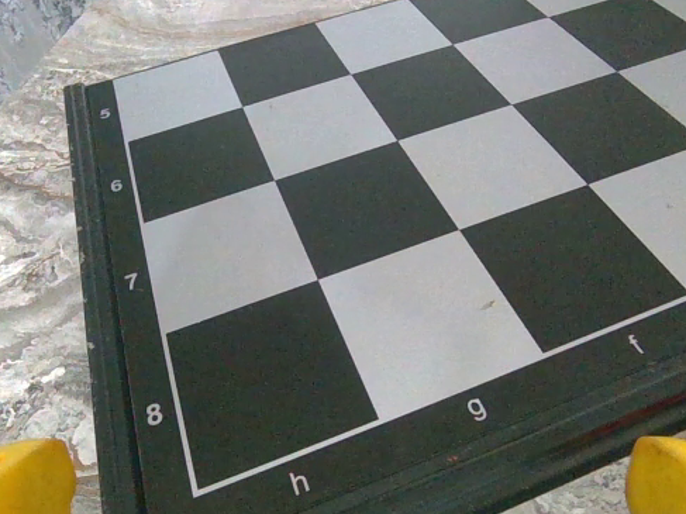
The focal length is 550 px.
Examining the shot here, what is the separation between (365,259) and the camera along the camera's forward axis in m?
0.143

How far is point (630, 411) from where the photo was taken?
115 mm

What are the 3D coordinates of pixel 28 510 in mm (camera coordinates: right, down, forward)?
(-47, 38, 82)

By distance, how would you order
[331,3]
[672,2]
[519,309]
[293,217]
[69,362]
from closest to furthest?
[519,309]
[293,217]
[69,362]
[672,2]
[331,3]

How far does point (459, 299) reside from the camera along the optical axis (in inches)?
5.25

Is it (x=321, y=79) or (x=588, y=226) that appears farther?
(x=321, y=79)

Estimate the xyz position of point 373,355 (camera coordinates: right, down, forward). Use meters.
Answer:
(0.007, 0.022, 0.126)

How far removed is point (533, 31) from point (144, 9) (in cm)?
23.6

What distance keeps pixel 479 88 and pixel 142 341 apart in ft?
0.431

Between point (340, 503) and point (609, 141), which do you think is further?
point (609, 141)

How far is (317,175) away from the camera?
16.4 cm

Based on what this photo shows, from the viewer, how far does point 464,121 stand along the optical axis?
0.571ft

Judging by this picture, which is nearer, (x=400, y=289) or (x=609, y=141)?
(x=400, y=289)

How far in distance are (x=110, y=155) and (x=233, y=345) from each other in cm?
8.8

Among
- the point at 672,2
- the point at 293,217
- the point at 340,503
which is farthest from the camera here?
the point at 672,2

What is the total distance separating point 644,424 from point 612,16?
0.154m

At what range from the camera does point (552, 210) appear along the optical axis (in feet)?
0.486

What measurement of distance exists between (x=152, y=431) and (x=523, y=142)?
0.128m

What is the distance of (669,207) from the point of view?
145 mm

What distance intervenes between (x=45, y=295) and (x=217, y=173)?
85 mm

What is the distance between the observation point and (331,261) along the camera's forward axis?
14.4 centimetres

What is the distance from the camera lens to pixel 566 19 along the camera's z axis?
0.205 m

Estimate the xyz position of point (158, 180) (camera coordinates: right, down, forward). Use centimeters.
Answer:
(-5.6, -2.3, 16.9)
